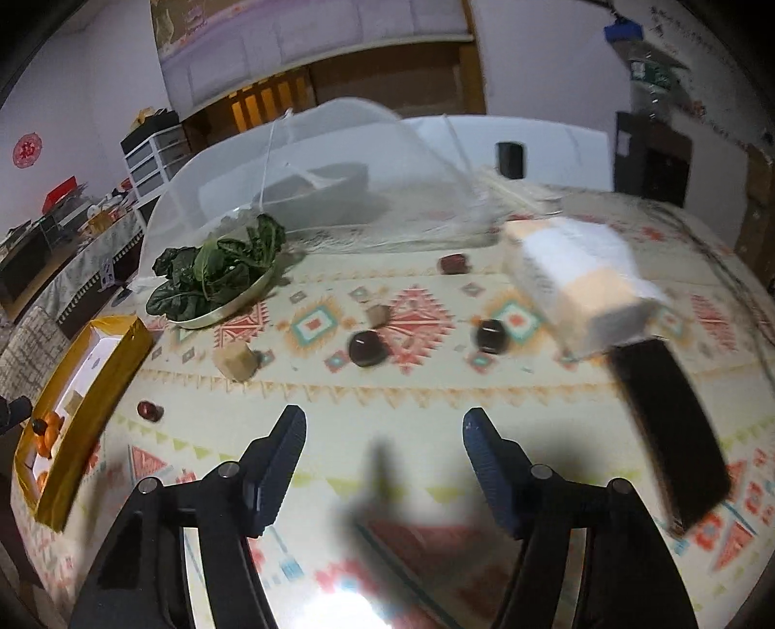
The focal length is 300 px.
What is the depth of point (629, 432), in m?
0.143
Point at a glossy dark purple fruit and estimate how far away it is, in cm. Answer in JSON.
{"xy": [367, 350], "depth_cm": 22.0}
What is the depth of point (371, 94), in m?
1.037
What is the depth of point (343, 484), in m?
0.165
